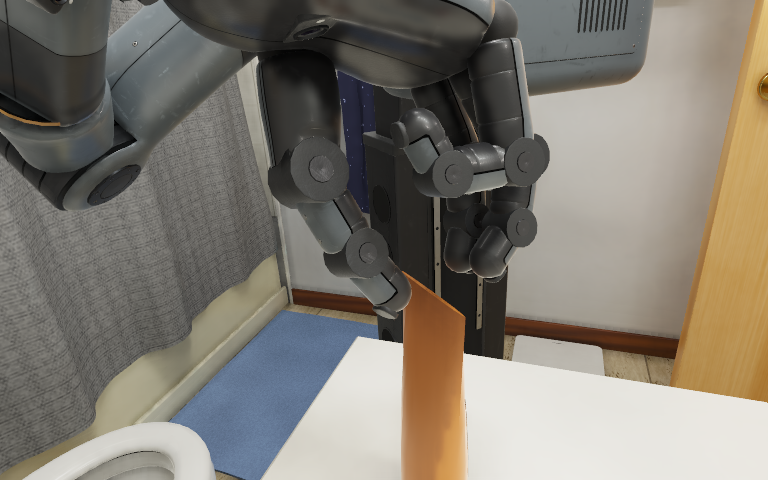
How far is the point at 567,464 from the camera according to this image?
274mm

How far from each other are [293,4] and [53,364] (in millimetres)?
1233

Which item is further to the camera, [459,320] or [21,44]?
[21,44]

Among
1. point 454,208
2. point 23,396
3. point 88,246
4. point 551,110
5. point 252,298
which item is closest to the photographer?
point 454,208

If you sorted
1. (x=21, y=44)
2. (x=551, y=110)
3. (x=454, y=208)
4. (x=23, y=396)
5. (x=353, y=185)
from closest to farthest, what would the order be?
1. (x=454, y=208)
2. (x=21, y=44)
3. (x=23, y=396)
4. (x=551, y=110)
5. (x=353, y=185)

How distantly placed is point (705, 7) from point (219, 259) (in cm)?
166.3

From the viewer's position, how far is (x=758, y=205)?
1.20 m

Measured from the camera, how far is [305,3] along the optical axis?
12.9 centimetres

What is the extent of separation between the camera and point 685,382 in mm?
1423

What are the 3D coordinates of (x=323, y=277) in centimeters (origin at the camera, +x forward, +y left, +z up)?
(206.9, 26.1, -16.2)

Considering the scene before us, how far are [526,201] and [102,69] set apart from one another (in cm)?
26.8

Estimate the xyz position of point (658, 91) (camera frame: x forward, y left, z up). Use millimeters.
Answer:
(1392, -795, 430)

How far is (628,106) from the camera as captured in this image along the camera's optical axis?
4.699 feet

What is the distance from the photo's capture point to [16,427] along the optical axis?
1.05m

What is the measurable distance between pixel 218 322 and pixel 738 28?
1.83m

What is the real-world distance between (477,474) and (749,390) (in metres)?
1.56

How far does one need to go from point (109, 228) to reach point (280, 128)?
131.9 centimetres

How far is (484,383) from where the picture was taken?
340mm

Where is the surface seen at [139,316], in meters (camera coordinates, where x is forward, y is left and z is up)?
(1.389, 0.707, -0.221)

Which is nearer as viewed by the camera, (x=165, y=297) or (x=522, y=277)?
(x=165, y=297)

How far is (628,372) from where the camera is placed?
1.63m

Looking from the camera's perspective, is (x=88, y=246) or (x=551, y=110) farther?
(x=551, y=110)

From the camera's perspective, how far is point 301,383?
166.4cm
